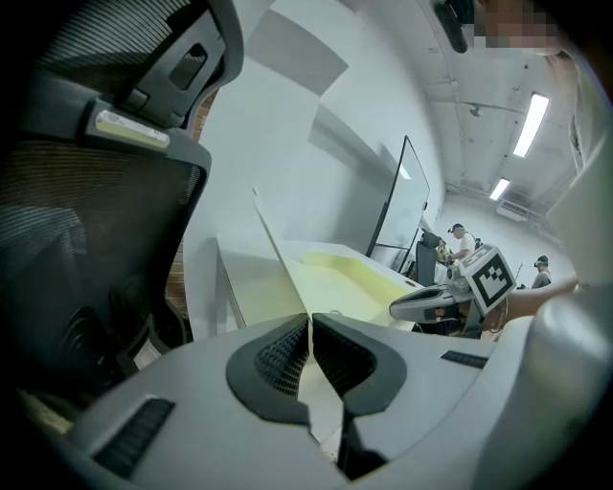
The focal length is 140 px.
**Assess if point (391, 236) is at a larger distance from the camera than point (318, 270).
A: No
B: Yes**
B

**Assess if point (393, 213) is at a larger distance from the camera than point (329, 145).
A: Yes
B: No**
A

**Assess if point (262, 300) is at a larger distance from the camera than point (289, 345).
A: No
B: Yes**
B

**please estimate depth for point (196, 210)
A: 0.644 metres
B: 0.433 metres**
B

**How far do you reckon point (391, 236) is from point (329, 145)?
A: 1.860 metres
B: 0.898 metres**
B

